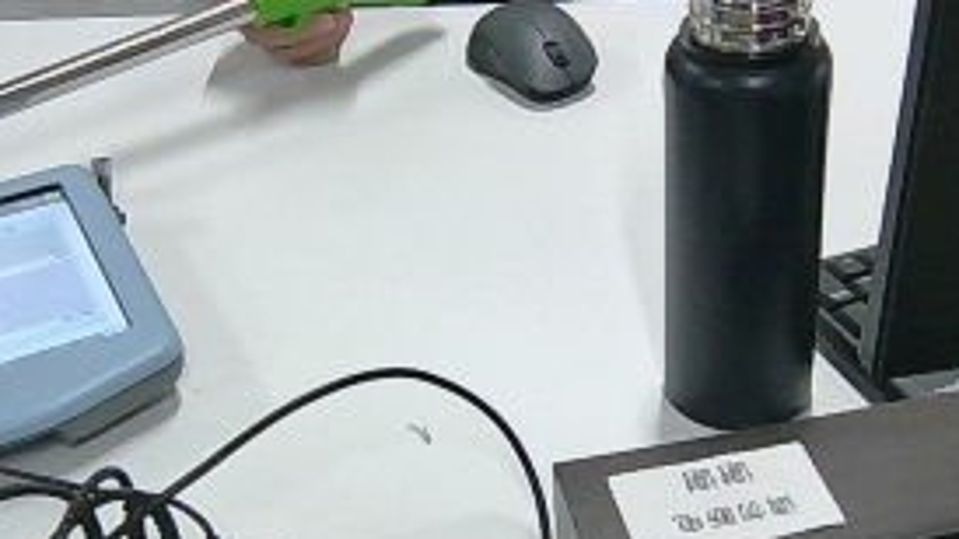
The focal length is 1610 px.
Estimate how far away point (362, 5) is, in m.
1.062
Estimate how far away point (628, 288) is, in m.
0.851
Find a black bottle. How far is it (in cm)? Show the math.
Location: (743, 71)
Endpoints: (666, 174), (820, 174)
Apparent span = 820 - 666 = 154 px
Actual span ≈ 6.5 cm
Distance from the camera = focal length · actual span / apparent span = 1610 · 6.5 / 154 = 68.0 cm
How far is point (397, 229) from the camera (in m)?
0.906
